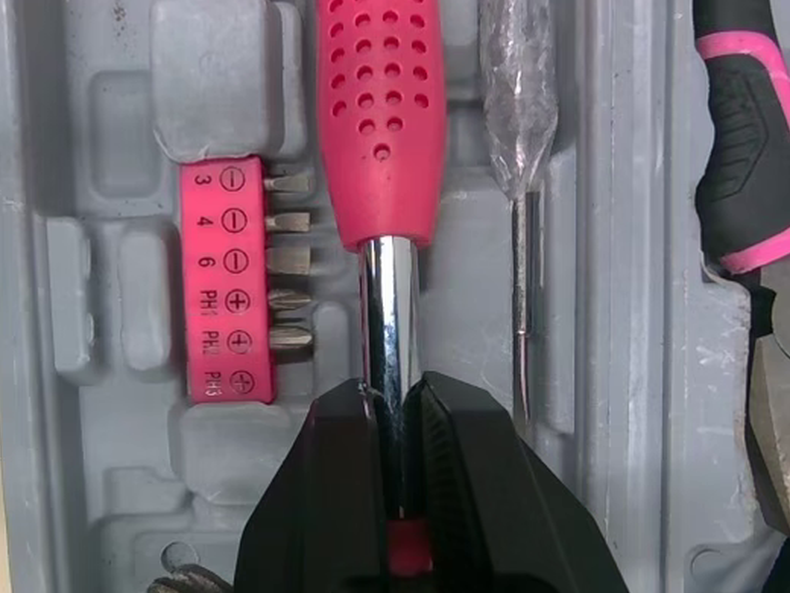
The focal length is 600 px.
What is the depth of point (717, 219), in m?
0.12
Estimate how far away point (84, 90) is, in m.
0.12
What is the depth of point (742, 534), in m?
0.12
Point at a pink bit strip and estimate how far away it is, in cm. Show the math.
Location: (222, 275)
Edges: (221, 160), (232, 401)
Size in pixels = √((232 - 221)² + (401 - 160)²) = 241 px
Physical size ≈ 4.8 cm
Depth = focal length · physical size / size in pixels = 600 · 4.8 / 241 = 12.0 cm
